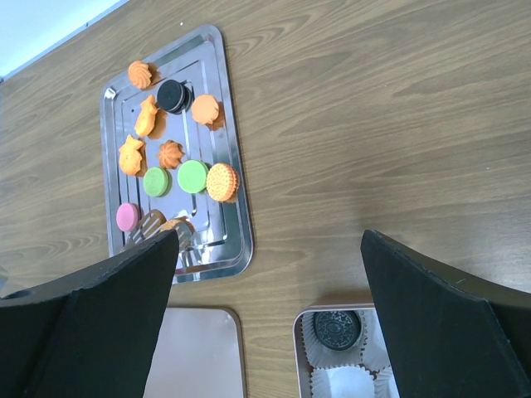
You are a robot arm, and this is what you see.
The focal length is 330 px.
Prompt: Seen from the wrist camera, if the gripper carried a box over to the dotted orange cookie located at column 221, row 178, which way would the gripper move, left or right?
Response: left

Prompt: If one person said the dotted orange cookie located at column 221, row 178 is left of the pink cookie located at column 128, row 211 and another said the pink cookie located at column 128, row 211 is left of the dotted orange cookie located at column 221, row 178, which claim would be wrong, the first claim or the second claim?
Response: the first claim

